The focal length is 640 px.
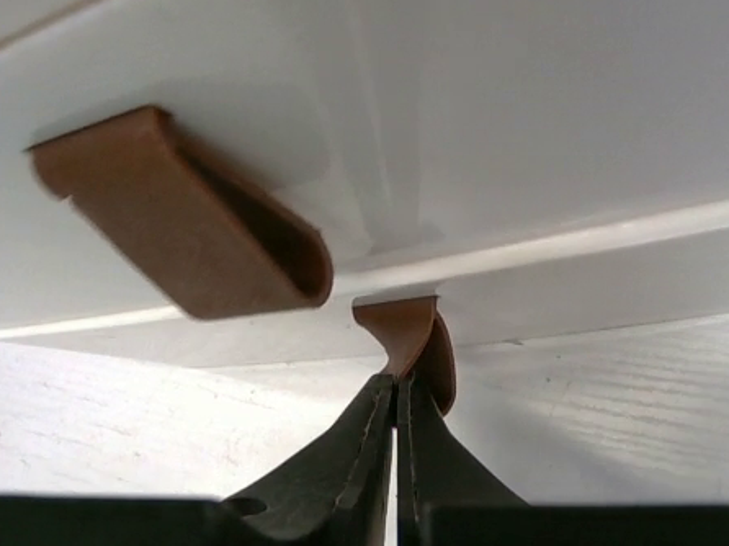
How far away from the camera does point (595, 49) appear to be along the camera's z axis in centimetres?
6.4

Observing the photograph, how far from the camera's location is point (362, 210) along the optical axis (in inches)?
3.84

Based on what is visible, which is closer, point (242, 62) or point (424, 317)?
point (242, 62)

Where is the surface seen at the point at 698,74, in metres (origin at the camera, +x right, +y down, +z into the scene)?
(0.036, -0.021, 0.067)

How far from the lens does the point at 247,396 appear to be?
0.225 meters

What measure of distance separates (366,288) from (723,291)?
0.079 m

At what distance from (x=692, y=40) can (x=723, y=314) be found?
0.115 metres

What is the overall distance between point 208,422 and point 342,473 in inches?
6.04

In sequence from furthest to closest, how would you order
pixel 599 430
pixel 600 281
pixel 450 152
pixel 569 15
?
pixel 599 430 → pixel 600 281 → pixel 450 152 → pixel 569 15

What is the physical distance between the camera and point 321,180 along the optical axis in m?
0.089

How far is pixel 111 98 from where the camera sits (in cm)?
7.2

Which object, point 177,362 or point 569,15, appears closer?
point 569,15

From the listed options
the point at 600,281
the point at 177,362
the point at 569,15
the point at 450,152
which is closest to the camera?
the point at 569,15

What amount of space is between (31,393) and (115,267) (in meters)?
0.192

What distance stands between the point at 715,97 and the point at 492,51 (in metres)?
0.028

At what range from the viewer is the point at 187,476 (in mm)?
230

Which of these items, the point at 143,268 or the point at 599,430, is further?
the point at 599,430

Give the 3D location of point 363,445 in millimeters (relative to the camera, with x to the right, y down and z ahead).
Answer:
(0, 28, 101)

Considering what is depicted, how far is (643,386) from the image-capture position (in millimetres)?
160

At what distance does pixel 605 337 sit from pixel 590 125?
0.349 ft

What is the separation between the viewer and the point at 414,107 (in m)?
0.073

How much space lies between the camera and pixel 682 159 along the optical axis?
0.271 feet

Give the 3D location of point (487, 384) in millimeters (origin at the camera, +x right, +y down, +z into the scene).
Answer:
(36, 33, 183)
